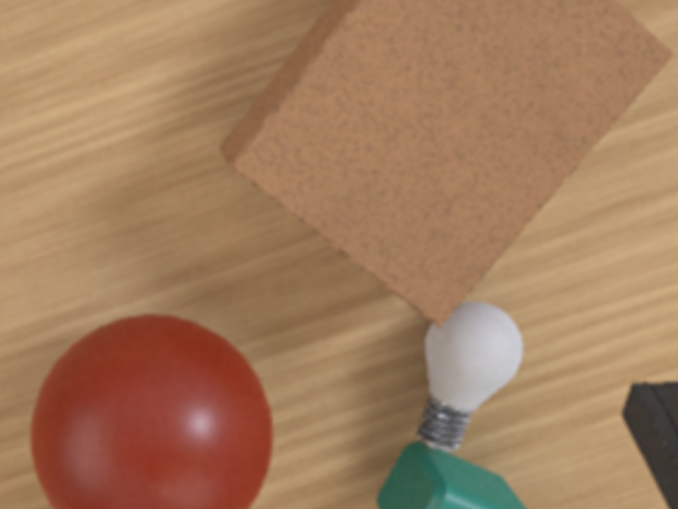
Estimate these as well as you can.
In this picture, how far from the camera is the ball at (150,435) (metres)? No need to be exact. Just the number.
0.21

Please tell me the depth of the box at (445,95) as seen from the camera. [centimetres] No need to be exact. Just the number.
23

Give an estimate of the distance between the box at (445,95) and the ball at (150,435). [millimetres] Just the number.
95

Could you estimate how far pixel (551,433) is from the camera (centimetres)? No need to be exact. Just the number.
29

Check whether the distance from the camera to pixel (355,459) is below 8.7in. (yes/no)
No.

